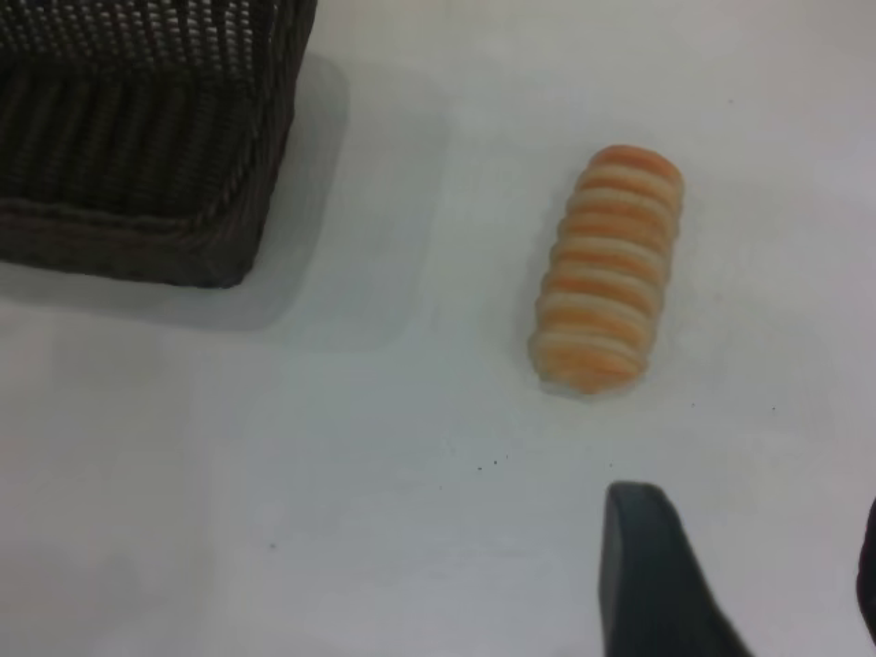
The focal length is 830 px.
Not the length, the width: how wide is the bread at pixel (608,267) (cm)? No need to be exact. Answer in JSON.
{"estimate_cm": 6}
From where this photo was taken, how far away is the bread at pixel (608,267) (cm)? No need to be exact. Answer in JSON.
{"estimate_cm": 44}
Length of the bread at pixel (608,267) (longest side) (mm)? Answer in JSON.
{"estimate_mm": 144}
